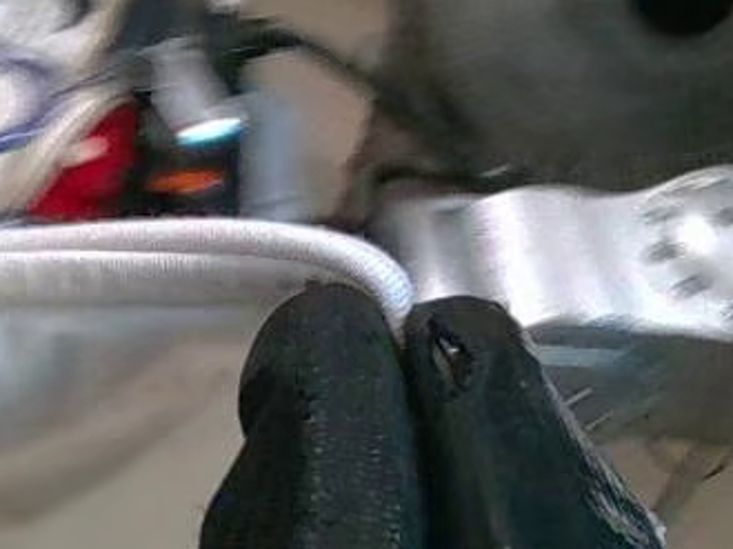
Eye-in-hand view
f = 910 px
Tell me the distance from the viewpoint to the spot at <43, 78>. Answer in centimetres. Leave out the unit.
37.5
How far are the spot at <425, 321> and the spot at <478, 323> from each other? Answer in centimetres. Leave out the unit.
0.5
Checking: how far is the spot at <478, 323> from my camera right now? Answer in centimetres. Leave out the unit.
8.5
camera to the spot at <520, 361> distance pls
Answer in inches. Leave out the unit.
3.2
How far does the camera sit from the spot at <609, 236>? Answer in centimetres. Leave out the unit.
21.6
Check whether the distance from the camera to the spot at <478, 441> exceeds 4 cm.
Yes
